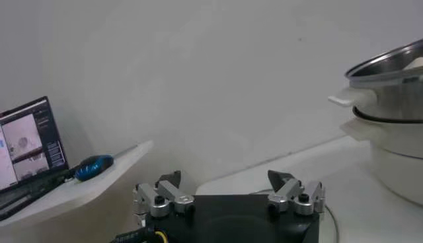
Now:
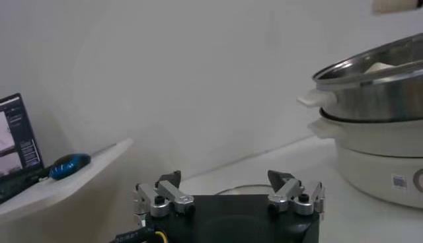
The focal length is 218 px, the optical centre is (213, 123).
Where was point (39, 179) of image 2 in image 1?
[65, 180]
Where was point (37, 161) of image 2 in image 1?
[62, 162]
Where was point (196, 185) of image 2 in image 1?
[215, 187]
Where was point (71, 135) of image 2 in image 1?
[93, 137]
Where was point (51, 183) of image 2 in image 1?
[77, 184]
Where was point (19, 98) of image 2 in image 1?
[46, 100]
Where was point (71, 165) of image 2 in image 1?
[96, 166]
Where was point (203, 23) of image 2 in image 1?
[224, 22]
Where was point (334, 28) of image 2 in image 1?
[364, 23]
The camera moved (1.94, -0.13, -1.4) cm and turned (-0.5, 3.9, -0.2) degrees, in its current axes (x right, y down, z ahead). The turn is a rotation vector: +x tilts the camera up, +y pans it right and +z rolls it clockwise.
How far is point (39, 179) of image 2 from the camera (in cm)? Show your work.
In image 1: (65, 180)
Lens distortion: small
With the camera's turn undone = (65, 180) rotated by (0.5, -3.9, 0.2) degrees = (42, 180)
Parallax in x = 42 − 39 = 3 px, too small to triangulate
Estimated depth ≈ 50.9 cm
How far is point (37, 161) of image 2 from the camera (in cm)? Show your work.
In image 1: (62, 162)
Lens distortion: small
With the camera's turn undone = (62, 162) rotated by (0.5, -3.9, 0.2) degrees = (39, 161)
Parallax in x = 39 − 37 = 2 px, too small to triangulate
Estimated depth ≈ 64.0 cm
